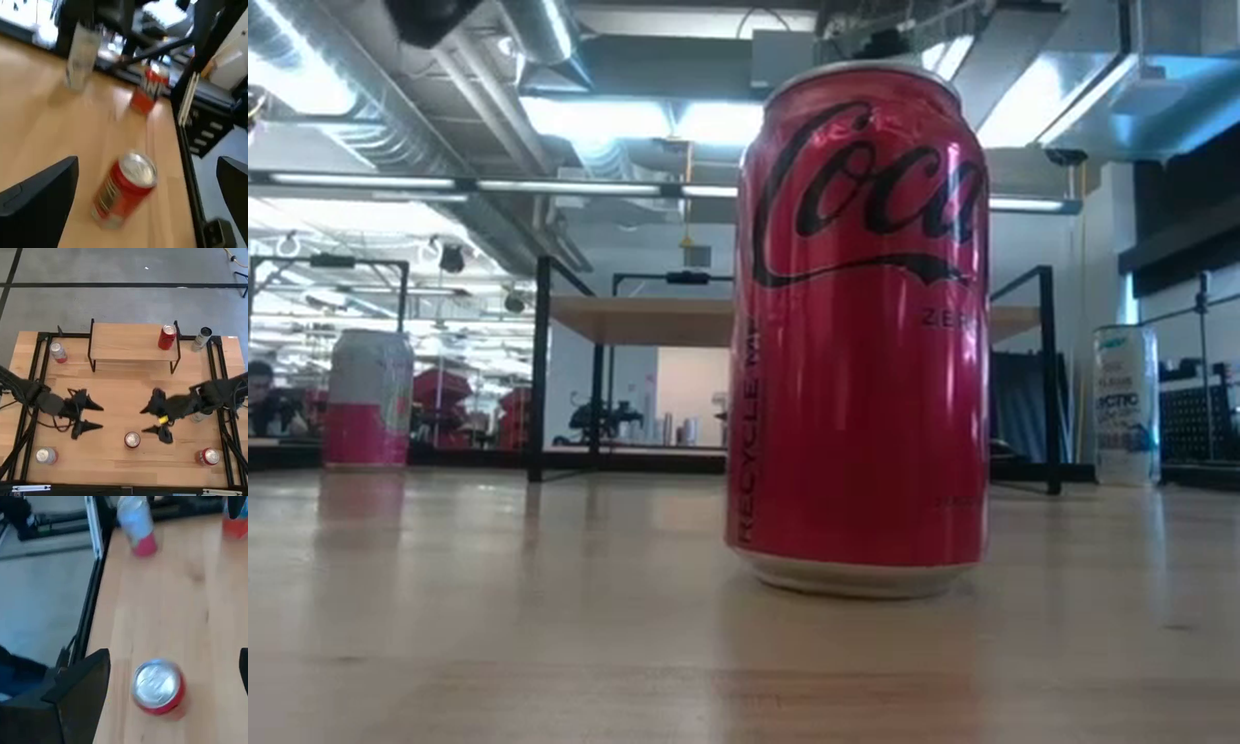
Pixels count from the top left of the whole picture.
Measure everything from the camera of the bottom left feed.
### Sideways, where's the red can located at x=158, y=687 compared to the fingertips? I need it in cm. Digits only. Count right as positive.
-0.7

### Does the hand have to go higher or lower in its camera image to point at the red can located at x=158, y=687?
down

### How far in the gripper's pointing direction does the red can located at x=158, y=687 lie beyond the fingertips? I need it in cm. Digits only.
11.2

